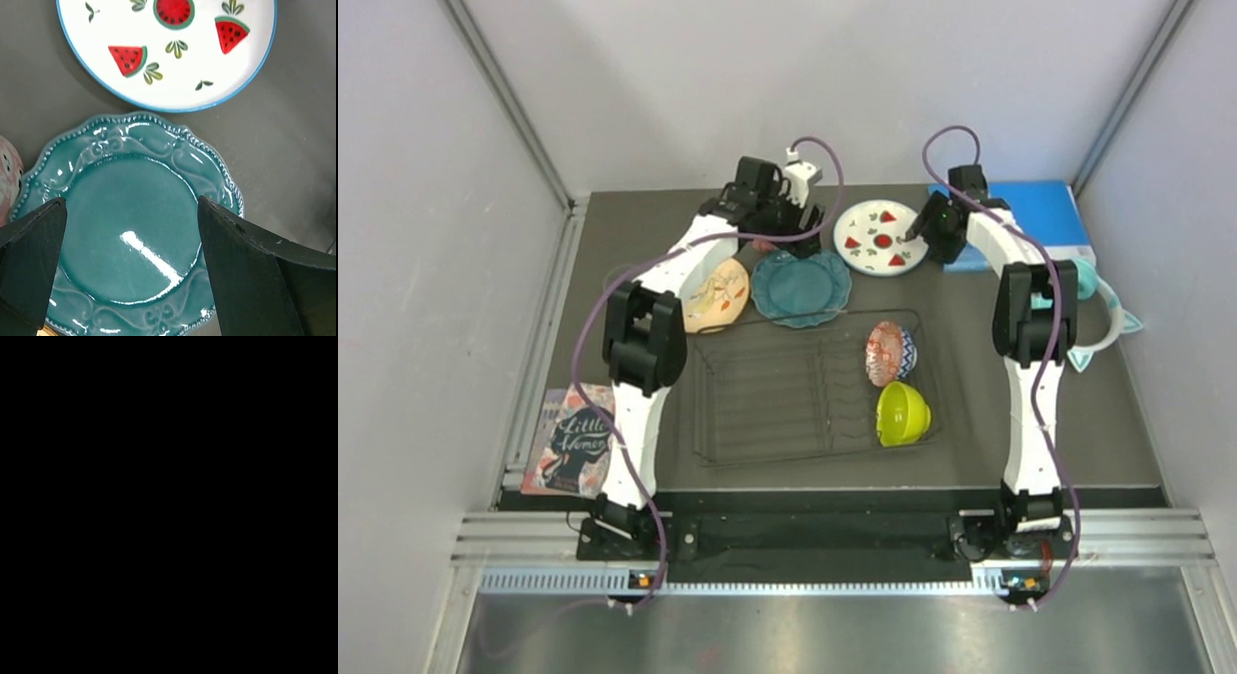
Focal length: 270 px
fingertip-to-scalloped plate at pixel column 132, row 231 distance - 10.7 cm
